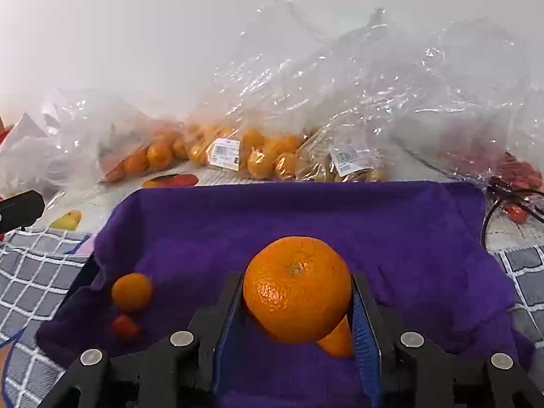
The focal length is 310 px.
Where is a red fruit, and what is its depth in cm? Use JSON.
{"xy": [126, 330], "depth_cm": 18.8}
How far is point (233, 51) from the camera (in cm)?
34.3
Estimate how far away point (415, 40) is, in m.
0.349
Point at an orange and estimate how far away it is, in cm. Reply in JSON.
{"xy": [297, 282], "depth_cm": 9.7}
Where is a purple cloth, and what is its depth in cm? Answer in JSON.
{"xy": [411, 235], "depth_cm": 26.5}
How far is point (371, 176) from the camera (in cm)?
32.7
